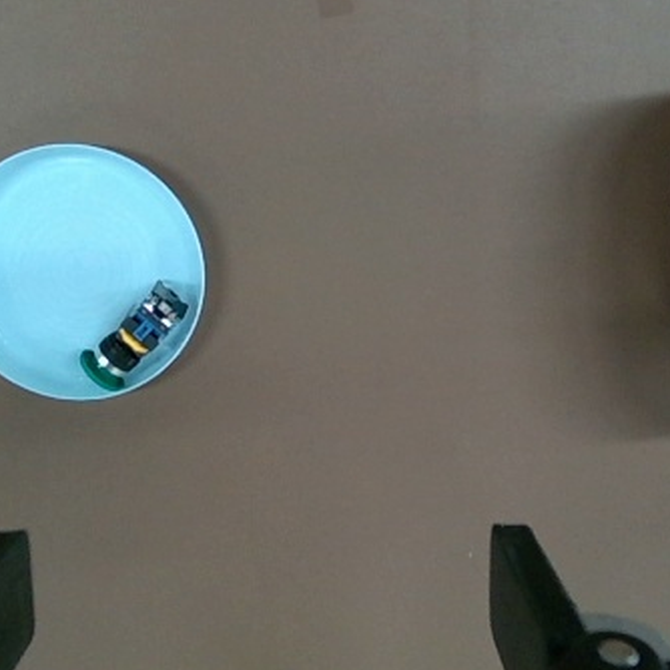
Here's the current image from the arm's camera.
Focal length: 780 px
Distance from the fingertips to the light blue plate at pixel (65, 233): 43.5 cm.
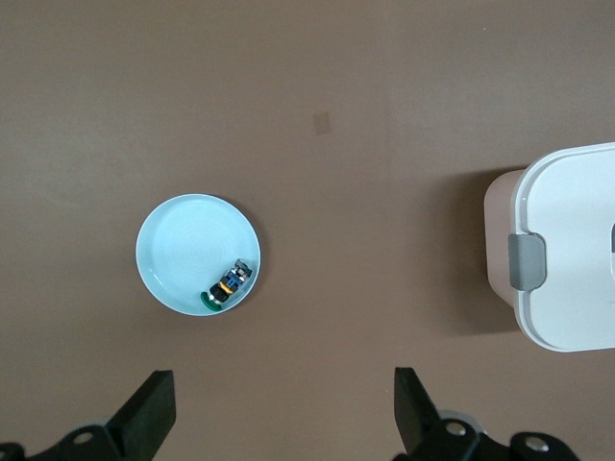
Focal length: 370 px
Distance from the fingertips to the light blue plate at pixel (195, 235): 43.4 cm.
